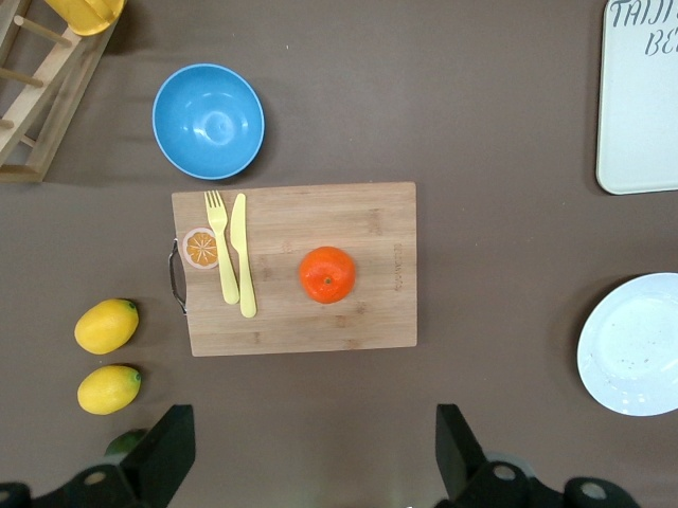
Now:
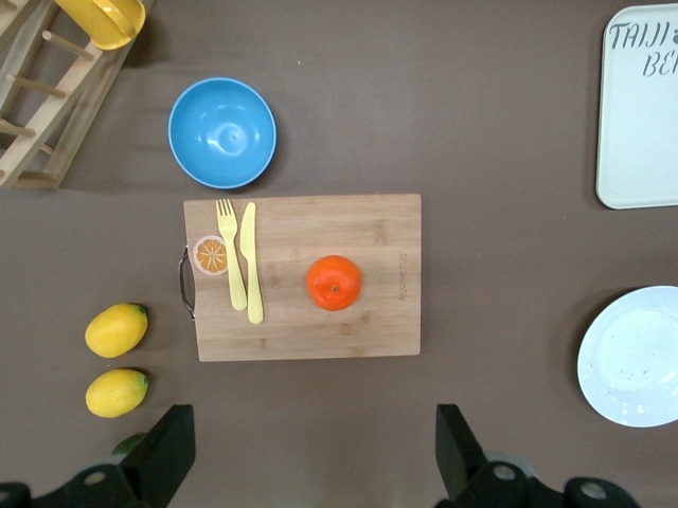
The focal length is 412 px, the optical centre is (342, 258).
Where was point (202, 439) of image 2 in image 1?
[198, 435]
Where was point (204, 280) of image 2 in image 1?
[195, 274]
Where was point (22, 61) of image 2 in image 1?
[0, 50]
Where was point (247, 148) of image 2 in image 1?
[235, 137]
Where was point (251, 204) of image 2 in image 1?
[241, 195]
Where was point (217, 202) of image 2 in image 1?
[206, 194]
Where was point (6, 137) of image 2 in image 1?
out of view
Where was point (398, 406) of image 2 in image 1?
[396, 399]
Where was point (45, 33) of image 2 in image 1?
[16, 18]
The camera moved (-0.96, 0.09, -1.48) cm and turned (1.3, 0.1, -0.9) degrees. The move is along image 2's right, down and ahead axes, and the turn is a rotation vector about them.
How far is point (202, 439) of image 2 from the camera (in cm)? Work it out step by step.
In image 1: (198, 435)
Lens distortion: small
Corrected for the turn = (198, 435) rotated by (-1.3, -0.1, 0.9) degrees = (193, 444)
Parallax in x = 193 - 202 = -9 px, too small to triangulate
Depth ≈ 64.0 cm
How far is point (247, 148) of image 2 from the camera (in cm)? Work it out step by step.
In image 1: (235, 137)
Lens distortion: small
Corrected for the turn = (235, 137) rotated by (-1.3, -0.1, 0.9) degrees = (237, 145)
Parallax in x = 237 - 247 = -10 px
Pixels from centre = 237 - 342 = -105 px
Depth = (focal length · move right - pixels from centre · move ahead) / parallax = (412 · (-0.96) - (-105) · (-1.48)) / (-10) = (-395.52 - 155.4) / (-10) = -550.92 / (-10) = 55.1 cm
